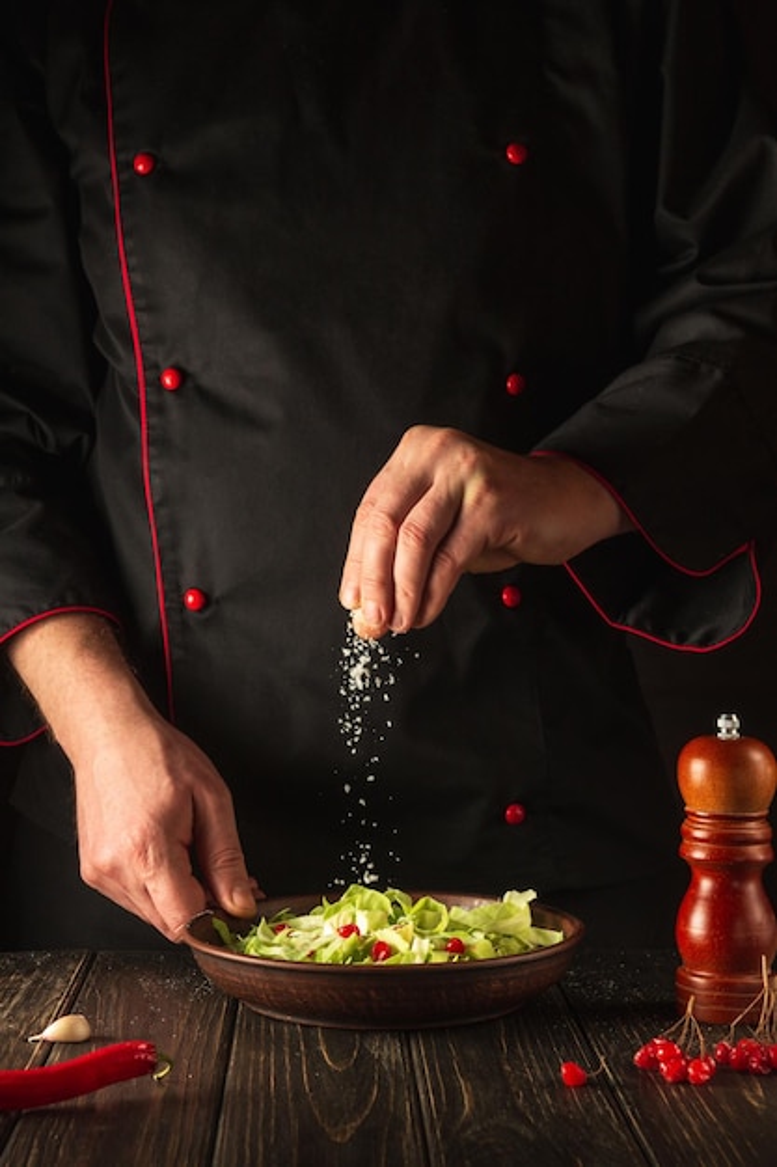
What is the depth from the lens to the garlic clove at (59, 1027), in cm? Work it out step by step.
Edge pixels: (28, 1037), (91, 1036)
Real size across the line of sight: about 2.7 cm
Size in the image = sqrt((91 - 28)^2 + (1037 - 1036)^2) = 63 px
Focal length: about 2540 px
Distance = focal length * real size / size in the image = 2540 * 2.7 / 63 = 108.9 cm
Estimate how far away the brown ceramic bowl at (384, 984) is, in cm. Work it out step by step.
Edge pixels: (186, 944), (582, 936)
Real size across the line of sight: about 17.1 cm
Size in the image = sqrt((582 - 186)^2 + (944 - 936)^2) = 396 px
Distance = focal length * real size / size in the image = 2540 * 17.1 / 396 = 109.7 cm
